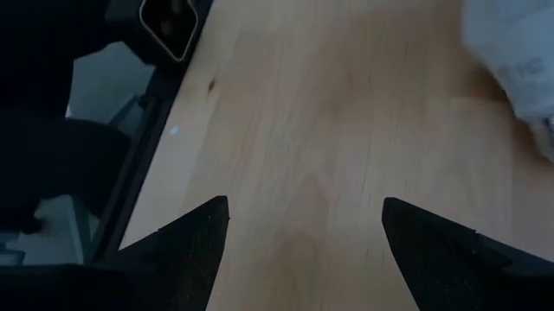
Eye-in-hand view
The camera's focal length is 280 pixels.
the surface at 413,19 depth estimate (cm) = 18
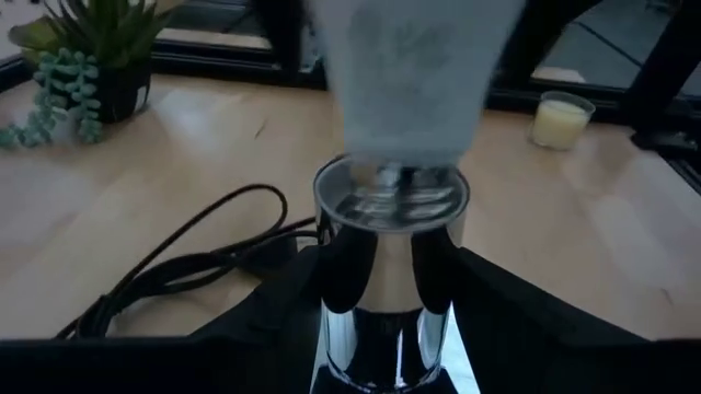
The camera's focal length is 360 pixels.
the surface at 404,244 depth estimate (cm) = 8
